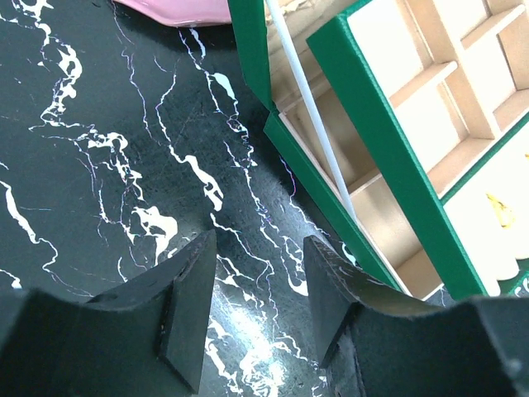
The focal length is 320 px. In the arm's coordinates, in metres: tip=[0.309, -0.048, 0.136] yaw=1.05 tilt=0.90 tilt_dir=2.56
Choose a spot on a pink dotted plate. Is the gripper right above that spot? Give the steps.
Pink dotted plate: at (171, 12)
Where the gripper would land: (250, 228)
Gap right in the image ≈ -0.066 m
Gap up in the image ≈ 0.171 m
Image right, in the arm's axes = (cos(yaw), sin(yaw)) = (cos(1.05), sin(1.05)) = (0.498, 0.867)
Image up, in the arm's axes = (-sin(yaw), cos(yaw)) = (-0.867, 0.498)
Move = gap right × image right + gap up × image up = -0.066 × (0.498, 0.867) + 0.171 × (-0.867, 0.498) = (-0.181, 0.028) m
Goal = tip + move = (0.309, -0.048) + (-0.181, 0.028) = (0.128, -0.020) m
Distance to move = √((-0.181)² + 0.028²) = 0.183 m
Lined up (within 0.02 m)? 0.183 ≥ 0.02, so no
